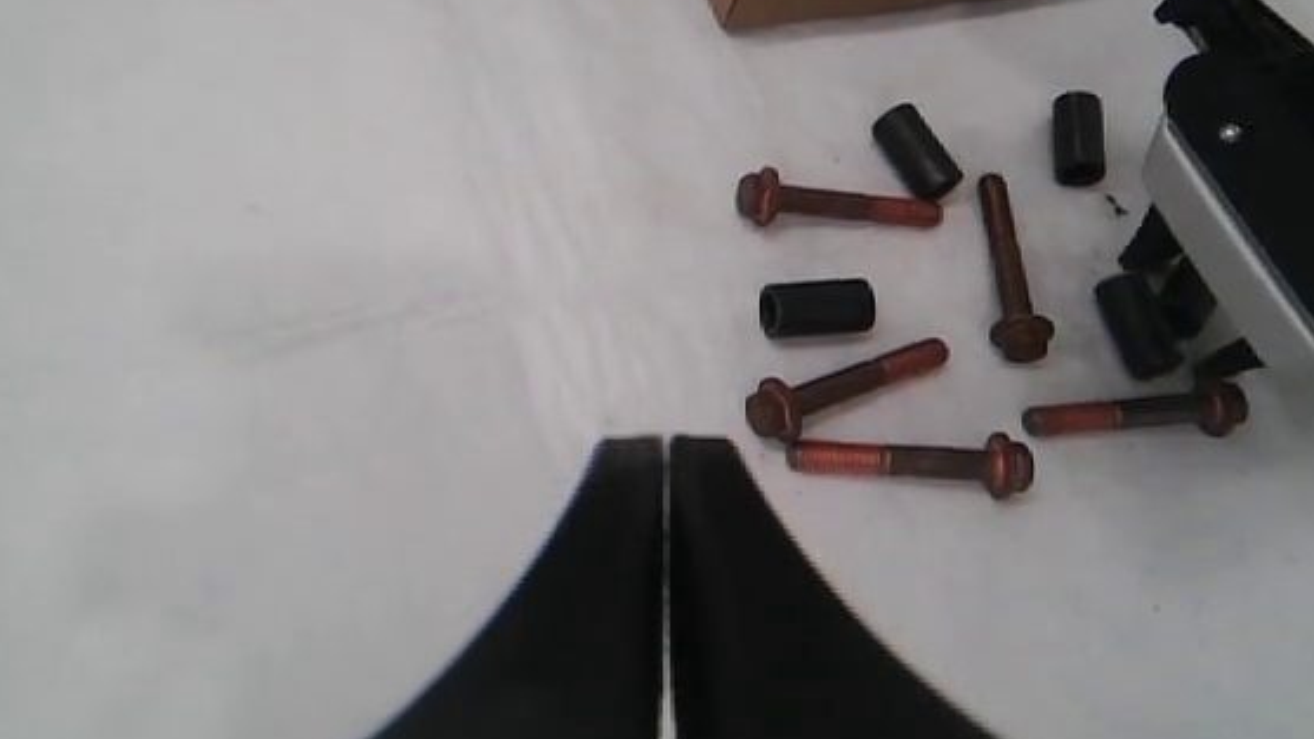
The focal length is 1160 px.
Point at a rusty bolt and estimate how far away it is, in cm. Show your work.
Position in the image: (1213, 407)
Edges: (1025, 410), (1249, 410)
Span in pixels = 1249 - 1025 = 224 px
Actual span ≈ 7.5 cm
Distance from the camera = focal length × actual span / span in pixels = 1160 × 7.5 / 224 = 38.8 cm
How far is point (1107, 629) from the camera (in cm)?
35.1
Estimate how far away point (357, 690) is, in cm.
30.9
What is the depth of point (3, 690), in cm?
29.4
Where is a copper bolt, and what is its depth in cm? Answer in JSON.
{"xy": [779, 407], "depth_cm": 34.7}
